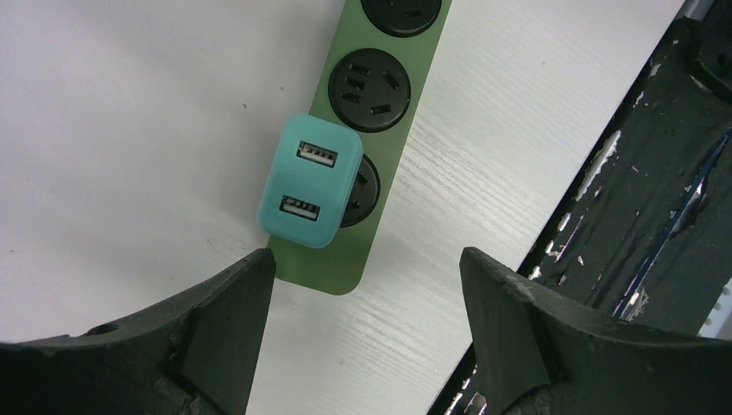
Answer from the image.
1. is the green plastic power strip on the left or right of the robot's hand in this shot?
left
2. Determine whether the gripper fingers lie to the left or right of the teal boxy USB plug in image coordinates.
right
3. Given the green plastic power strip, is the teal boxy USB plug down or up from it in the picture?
up
